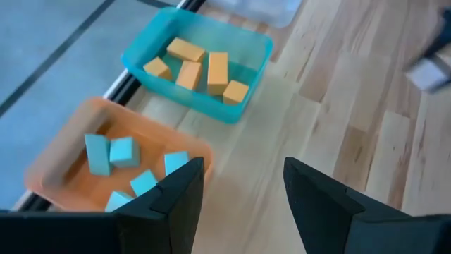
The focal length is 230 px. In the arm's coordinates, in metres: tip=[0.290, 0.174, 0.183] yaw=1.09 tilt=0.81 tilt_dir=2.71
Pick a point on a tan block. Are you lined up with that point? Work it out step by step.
Tan block: at (180, 49)
Where the gripper would land if it went straight down: (244, 214)
Gap right in the image ≈ -0.098 m
Gap up in the image ≈ 0.257 m
Image right, in the arm's axes = (cos(yaw), sin(yaw)) = (cos(1.09), sin(1.09)) = (0.462, 0.887)
Image up, in the arm's axes = (-sin(yaw), cos(yaw)) = (-0.887, 0.462)
Move = gap right * image right + gap up * image up = -0.098 * (0.462, 0.887) + 0.257 * (-0.887, 0.462) = (-0.273, 0.032) m
New position = tip + move = (0.290, 0.174) + (-0.273, 0.032) = (0.017, 0.206) m
Length of the move = sqrt((-0.273)^2 + 0.032^2) = 0.275 m
Lined up (within 0.02 m)? 0.275 >= 0.02, so no
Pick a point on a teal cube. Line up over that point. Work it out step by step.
Teal cube: at (144, 182)
Where the gripper would land if it went straight down: (244, 214)
Gap right in the image ≈ -0.125 m
Gap up in the image ≈ 0.036 m
Image right, in the arm's axes = (cos(yaw), sin(yaw)) = (cos(1.09), sin(1.09)) = (0.462, 0.887)
Image up, in the arm's axes = (-sin(yaw), cos(yaw)) = (-0.887, 0.462)
Move = gap right * image right + gap up * image up = -0.125 * (0.462, 0.887) + 0.036 * (-0.887, 0.462) = (-0.090, -0.094) m
New position = tip + move = (0.290, 0.174) + (-0.090, -0.094) = (0.200, 0.080) m
Length of the move = sqrt((-0.090)^2 + (-0.094)^2) = 0.130 m
Lined up before moving (within 0.02 m)? 0.130 >= 0.02, so no
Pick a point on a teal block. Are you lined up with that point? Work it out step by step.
Teal block: at (96, 141)
Where the gripper would land if it went straight down: (244, 214)
Gap right in the image ≈ -0.187 m
Gap up in the image ≈ 0.084 m
Image right, in the arm's axes = (cos(yaw), sin(yaw)) = (cos(1.09), sin(1.09)) = (0.462, 0.887)
Image up, in the arm's axes = (-sin(yaw), cos(yaw)) = (-0.887, 0.462)
Move = gap right * image right + gap up * image up = -0.187 * (0.462, 0.887) + 0.084 * (-0.887, 0.462) = (-0.161, -0.127) m
New position = tip + move = (0.290, 0.174) + (-0.161, -0.127) = (0.129, 0.047) m
Length of the move = sqrt((-0.161)^2 + (-0.127)^2) = 0.205 m
Lined up (within 0.02 m)? 0.205 >= 0.02, so no
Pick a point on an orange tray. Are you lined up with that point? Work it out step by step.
Orange tray: at (60, 179)
Where the gripper would land if it went straight down: (244, 214)
Gap right in the image ≈ -0.238 m
Gap up in the image ≈ 0.042 m
Image right, in the arm's axes = (cos(yaw), sin(yaw)) = (cos(1.09), sin(1.09)) = (0.462, 0.887)
Image up, in the arm's axes = (-sin(yaw), cos(yaw)) = (-0.887, 0.462)
Move = gap right * image right + gap up * image up = -0.238 * (0.462, 0.887) + 0.042 * (-0.887, 0.462) = (-0.147, -0.192) m
New position = tip + move = (0.290, 0.174) + (-0.147, -0.192) = (0.143, -0.018) m
Length of the move = sqrt((-0.147)^2 + (-0.192)^2) = 0.242 m
Lined up (within 0.02 m)? 0.242 >= 0.02, so no
